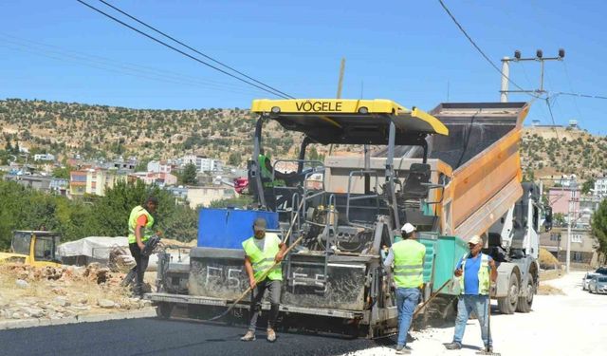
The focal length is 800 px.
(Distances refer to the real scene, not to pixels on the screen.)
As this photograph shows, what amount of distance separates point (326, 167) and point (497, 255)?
15.6 feet

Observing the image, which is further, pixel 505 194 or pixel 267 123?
pixel 505 194

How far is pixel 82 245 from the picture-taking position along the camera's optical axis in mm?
31328

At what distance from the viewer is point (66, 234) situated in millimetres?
62281

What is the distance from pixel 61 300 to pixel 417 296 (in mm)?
4326

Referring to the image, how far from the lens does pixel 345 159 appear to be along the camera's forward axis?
11.0 metres

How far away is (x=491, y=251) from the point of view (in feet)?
46.0

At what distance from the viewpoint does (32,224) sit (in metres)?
65.0

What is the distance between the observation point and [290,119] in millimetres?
9828

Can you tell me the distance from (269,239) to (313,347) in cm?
117

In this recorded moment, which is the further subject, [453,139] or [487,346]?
[453,139]

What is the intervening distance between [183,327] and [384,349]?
7.15ft

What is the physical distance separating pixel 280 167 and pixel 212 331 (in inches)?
90.4

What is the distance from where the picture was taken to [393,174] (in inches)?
353

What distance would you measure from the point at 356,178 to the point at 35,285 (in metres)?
4.57

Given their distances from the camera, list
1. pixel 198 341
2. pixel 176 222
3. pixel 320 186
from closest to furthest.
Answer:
pixel 198 341, pixel 320 186, pixel 176 222

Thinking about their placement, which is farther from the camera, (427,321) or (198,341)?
(427,321)

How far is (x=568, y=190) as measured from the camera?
62.0 meters

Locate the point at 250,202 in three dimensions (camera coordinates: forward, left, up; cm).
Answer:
(991, 65, -31)

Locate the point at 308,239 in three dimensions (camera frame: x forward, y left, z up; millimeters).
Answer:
(9000, -59, -696)

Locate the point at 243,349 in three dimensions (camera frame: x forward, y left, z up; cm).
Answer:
(750, 57, -162)

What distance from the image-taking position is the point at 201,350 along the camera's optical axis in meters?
7.32

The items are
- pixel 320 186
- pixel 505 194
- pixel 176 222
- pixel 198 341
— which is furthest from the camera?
pixel 176 222
